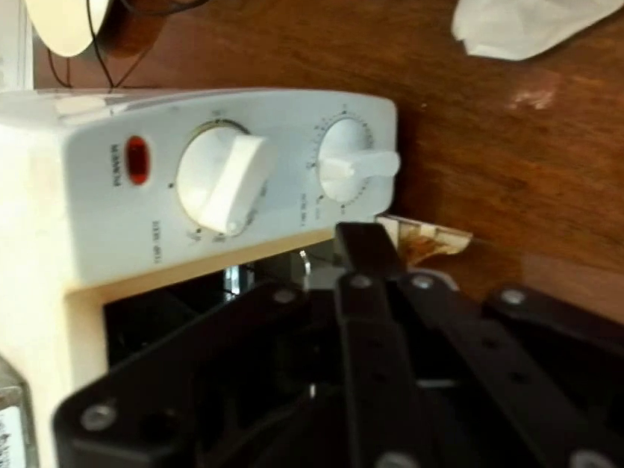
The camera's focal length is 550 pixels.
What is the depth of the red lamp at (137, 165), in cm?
18.3
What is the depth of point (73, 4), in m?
0.588
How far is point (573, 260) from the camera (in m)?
0.250
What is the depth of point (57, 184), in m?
0.171
